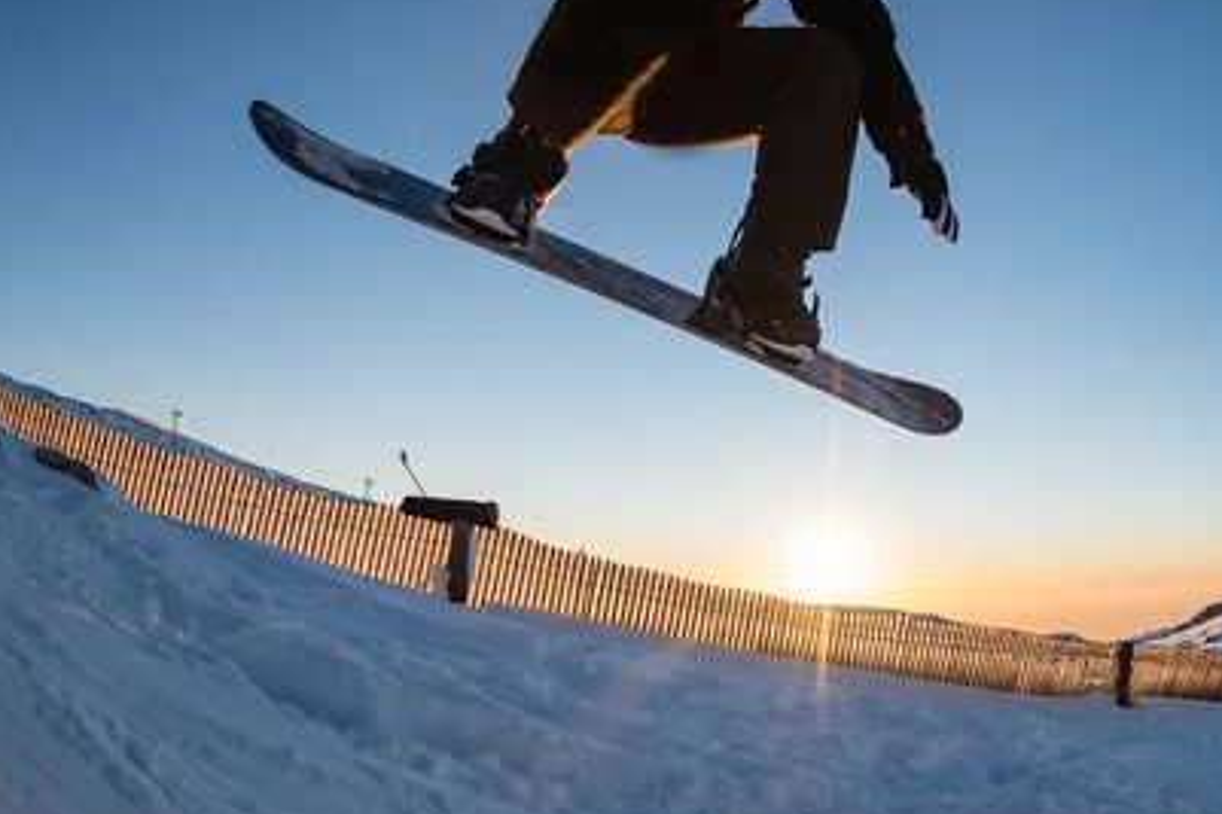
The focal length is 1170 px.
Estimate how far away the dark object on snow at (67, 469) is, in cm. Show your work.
Edges: (33, 449), (100, 482)
Real size: about 46.6 cm
Apparent size = sqrt((100 - 33)^2 + (482 - 449)^2) = 75 px
Depth = focal length * real size / apparent size = 1170 * 46.6 / 75 = 727.0 cm
